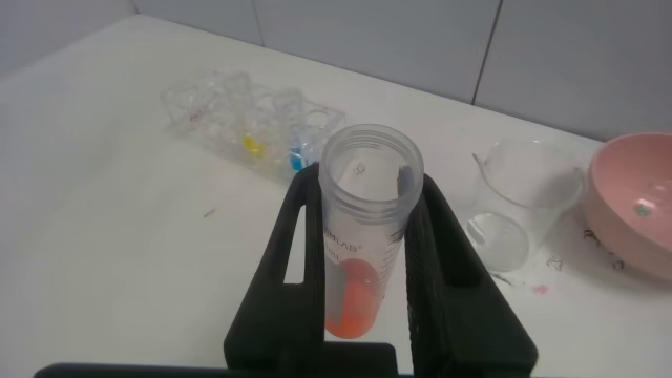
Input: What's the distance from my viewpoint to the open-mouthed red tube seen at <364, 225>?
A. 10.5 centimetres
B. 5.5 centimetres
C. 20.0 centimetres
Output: A
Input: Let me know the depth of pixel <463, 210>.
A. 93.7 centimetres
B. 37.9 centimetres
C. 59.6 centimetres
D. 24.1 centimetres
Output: B
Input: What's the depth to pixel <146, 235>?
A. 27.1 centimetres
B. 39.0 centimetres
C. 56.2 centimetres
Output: B
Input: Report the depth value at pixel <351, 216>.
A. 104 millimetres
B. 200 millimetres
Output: A
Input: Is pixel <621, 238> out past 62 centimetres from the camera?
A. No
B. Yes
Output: A
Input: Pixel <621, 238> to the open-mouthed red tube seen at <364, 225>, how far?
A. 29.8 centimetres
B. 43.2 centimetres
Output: A
